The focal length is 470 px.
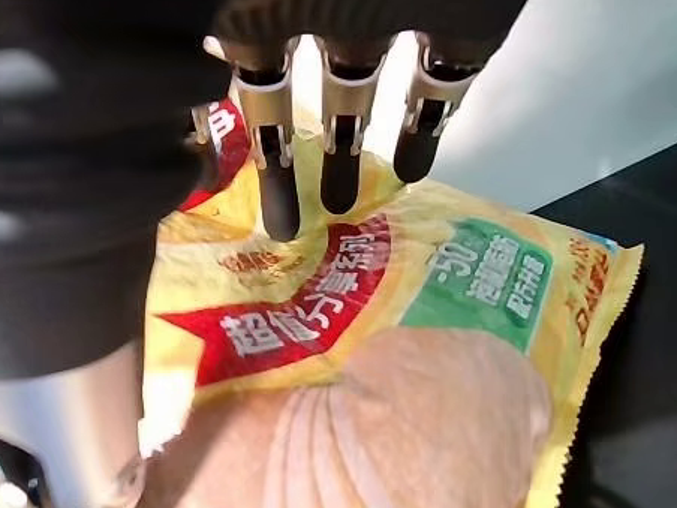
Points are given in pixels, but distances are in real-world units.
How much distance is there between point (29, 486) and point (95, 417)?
0.017 meters

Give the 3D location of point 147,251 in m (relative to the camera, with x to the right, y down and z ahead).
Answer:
(-0.026, -0.001, 0.062)

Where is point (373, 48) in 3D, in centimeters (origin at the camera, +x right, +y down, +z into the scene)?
(0.7, -4.6, 11.6)

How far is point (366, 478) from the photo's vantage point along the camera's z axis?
9.8 cm

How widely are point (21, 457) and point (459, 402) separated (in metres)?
0.092

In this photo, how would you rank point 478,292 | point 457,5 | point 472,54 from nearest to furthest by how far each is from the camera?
point 457,5 < point 472,54 < point 478,292

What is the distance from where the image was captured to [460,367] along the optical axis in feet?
0.408

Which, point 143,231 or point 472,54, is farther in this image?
point 472,54

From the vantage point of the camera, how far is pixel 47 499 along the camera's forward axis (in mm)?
68

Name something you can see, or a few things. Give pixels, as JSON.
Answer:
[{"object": "big yellow chip bag", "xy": [412, 409]}]

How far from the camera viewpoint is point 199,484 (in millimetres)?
97

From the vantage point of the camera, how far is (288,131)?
0.147m

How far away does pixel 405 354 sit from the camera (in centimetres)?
12.6

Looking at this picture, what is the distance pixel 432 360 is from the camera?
12.5 cm

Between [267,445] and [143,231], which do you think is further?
[267,445]

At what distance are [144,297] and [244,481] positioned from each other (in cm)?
5.5

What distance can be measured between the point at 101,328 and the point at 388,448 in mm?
69

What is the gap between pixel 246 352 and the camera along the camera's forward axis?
124mm
